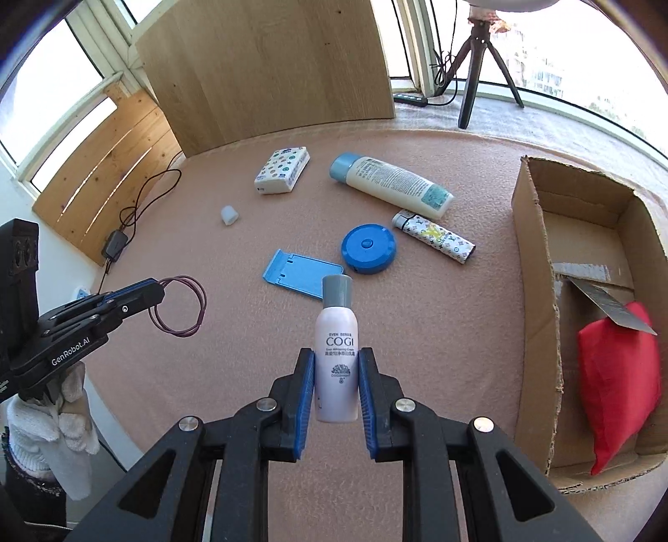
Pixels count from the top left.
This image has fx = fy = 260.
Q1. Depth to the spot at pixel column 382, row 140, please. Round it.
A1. 32 cm

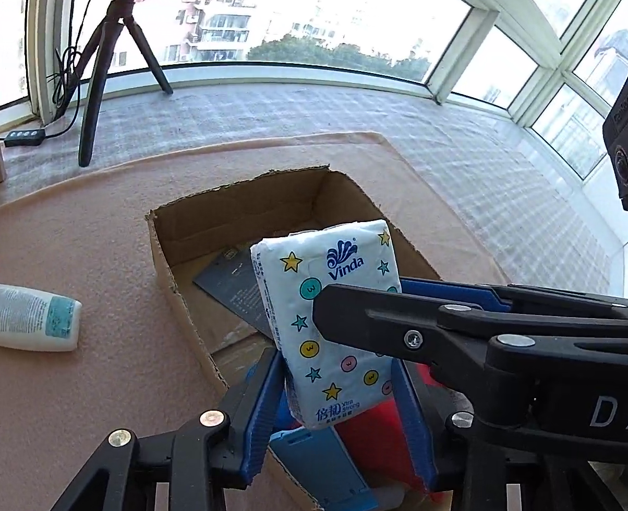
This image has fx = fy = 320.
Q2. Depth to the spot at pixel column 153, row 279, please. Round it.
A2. 23 cm

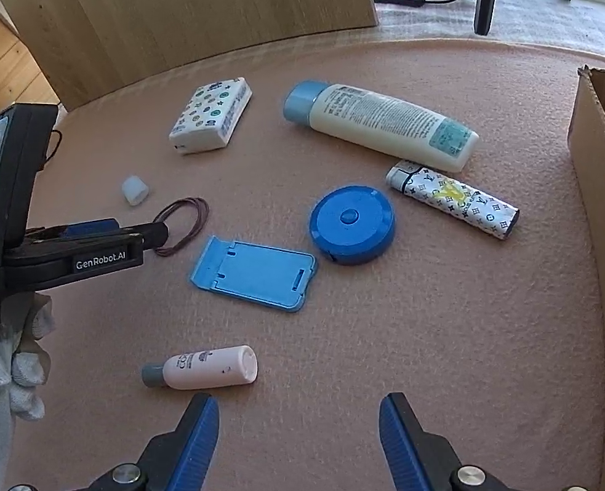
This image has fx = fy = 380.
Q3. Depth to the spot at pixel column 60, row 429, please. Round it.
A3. 22 cm

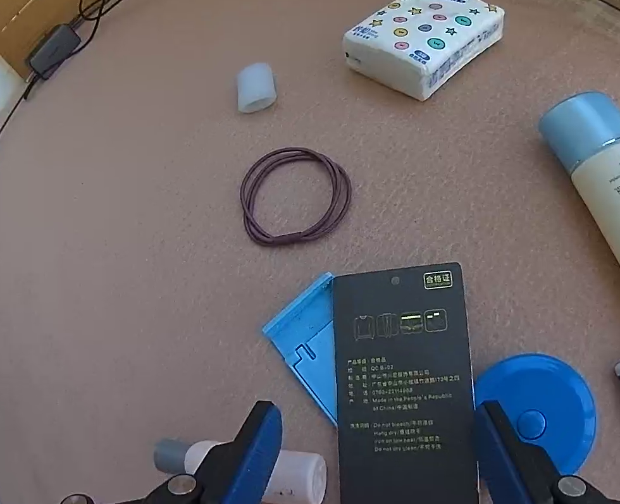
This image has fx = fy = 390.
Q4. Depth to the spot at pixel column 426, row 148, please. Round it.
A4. 17 cm

